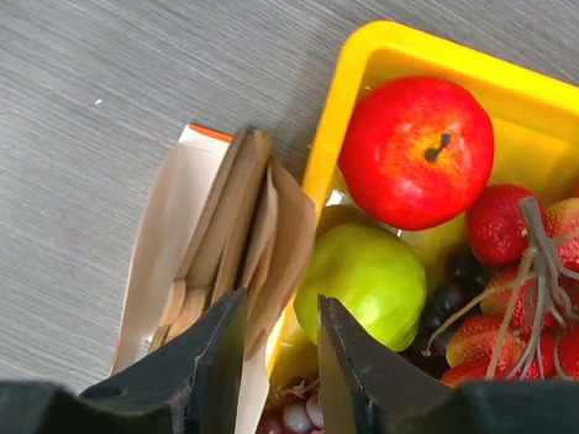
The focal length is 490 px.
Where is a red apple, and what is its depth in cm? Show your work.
Pixel: (416, 155)
Opposite edges: (396, 226), (440, 79)
Size in the image = √((440 - 396)² + (226 - 79)²) = 153 px
Actual size ≈ 7.1 cm
Distance from the camera = focal length · actual size / size in the image = 490 · 7.1 / 153 = 22.7 cm
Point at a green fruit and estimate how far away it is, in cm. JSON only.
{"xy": [362, 266], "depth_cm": 24.0}
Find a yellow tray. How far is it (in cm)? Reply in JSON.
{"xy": [559, 130], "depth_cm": 27.8}
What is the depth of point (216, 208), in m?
0.21
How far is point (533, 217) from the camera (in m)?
0.18
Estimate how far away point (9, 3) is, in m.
0.26
